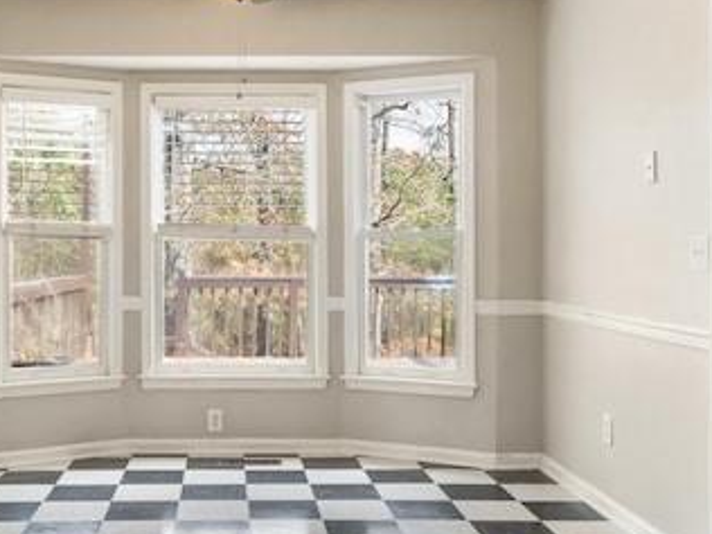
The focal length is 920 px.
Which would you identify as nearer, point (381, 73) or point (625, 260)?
point (625, 260)

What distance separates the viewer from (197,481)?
4499 millimetres

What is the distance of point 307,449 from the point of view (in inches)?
206

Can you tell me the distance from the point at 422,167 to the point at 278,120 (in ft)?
2.80

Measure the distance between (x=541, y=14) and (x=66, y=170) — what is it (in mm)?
2674

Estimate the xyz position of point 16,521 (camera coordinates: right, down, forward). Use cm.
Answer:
(-141, 106, 373)

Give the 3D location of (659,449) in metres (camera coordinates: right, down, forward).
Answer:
(1.16, 0.71, 3.78)

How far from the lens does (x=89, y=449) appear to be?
4964 mm

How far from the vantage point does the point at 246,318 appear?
17.3ft

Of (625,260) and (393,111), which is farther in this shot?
(393,111)

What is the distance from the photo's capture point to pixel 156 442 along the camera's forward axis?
511cm

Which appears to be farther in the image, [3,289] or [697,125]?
[3,289]

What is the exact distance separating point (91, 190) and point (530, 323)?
249 cm

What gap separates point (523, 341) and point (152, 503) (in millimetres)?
2151

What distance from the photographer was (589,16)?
4412mm

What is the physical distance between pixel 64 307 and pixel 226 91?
4.97 feet

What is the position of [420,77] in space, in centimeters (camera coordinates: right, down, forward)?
(34, -103, 511)

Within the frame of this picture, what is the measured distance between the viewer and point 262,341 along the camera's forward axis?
5274mm

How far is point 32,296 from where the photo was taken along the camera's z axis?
15.9 ft

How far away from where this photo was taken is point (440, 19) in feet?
16.3

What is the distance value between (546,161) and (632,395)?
1457 millimetres
